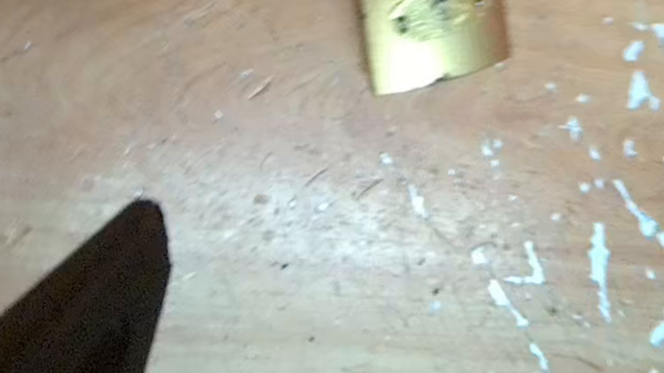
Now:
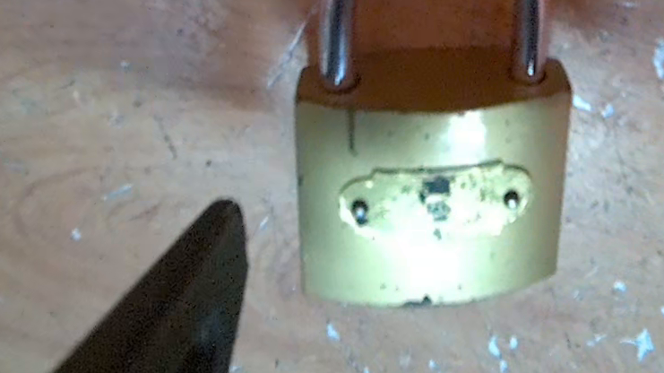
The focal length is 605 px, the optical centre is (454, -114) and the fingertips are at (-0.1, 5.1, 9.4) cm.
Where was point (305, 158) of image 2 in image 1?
[365, 2]
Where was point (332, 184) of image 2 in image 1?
[384, 12]
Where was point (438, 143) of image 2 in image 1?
out of view
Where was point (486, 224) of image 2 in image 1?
[468, 18]
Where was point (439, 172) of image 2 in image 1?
out of view
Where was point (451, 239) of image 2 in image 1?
[452, 31]
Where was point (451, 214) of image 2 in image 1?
[449, 14]
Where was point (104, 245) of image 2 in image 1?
[236, 119]
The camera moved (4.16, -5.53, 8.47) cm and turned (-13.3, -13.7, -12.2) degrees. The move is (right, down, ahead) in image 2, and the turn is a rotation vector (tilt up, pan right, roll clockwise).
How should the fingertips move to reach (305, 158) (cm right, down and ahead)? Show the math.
Same point in image 1: (365, 2)
Lens distortion: small
Corrected for the turn = (365, 2) rotated by (13.3, 13.7, 12.2) degrees = (503, -145)
Parallax in y = -145 - 158 = -303 px
Pixels from centre = -145 - (-114) = -31 px
Depth = (focal length × move down - pixels from centre × move ahead) / parallax = (605 × (-5.53) - (-31) × 8.47) / (-303) = (-3345.65 - (-262.57)) / (-303) = -3083.08 / (-303) = 10.2 cm
Right of the camera ≈ -2.5 cm
Down from the camera ≈ 4.3 cm
From the fingertips = (right, down, depth) - fingertips = (-2.5, 4.3, 10.2) - (-0.1, 5.1, 9.4) = (-2.4, -0.8, 0.8) cm
Would closing now pinch that exact spot? maybe
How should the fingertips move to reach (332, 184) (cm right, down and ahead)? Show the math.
Same point in image 1: (384, 12)
Lens distortion: small
Corrected for the turn = (384, 12) rotated by (13.3, 13.7, 12.2) degrees = (519, -132)
Parallax in y = -132 - 184 = -316 px
Pixels from centre = -132 - (-114) = -18 px
Depth = (focal length × move down - pixels from centre × move ahead) / parallax = (605 × (-5.53) - (-18) × 8.47) / (-316) = (-3345.65 - (-152.46)) / (-316) = -3193.19 / (-316) = 10.1 cm
Right of the camera ≈ -2.0 cm
Down from the camera ≈ 4.7 cm
From the fingertips = (right, down, depth) - fingertips = (-2.0, 4.7, 10.1) - (-0.1, 5.1, 9.4) = (-1.9, -0.4, 0.7) cm
Would closing now pinch that exact spot? maybe
